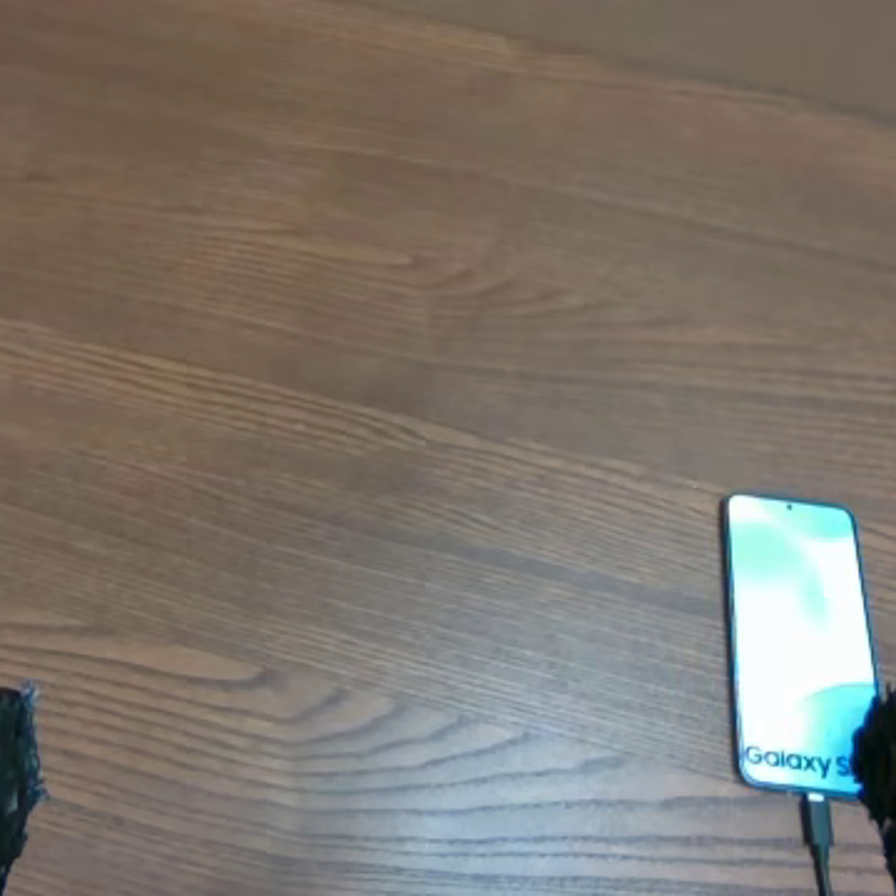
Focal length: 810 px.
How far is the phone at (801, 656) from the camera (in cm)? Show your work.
Real size ~ 15.5 cm
Edges: (793, 500), (809, 788)
Size in pixels = sqrt((809 - 793)**2 + (788 - 500)**2) = 288 px
Depth = focal length * real size / size in pixels = 810 * 15.5 / 288 = 43.6 cm
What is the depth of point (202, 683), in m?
0.400
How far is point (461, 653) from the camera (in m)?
0.417
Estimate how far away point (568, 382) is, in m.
0.502
